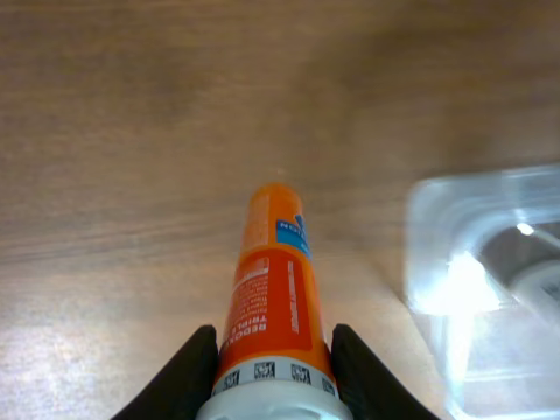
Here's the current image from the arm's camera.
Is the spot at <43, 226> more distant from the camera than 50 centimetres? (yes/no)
No
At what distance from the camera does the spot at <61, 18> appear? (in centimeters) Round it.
Approximately 23 centimetres
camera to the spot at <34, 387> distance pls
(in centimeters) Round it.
Approximately 31 centimetres
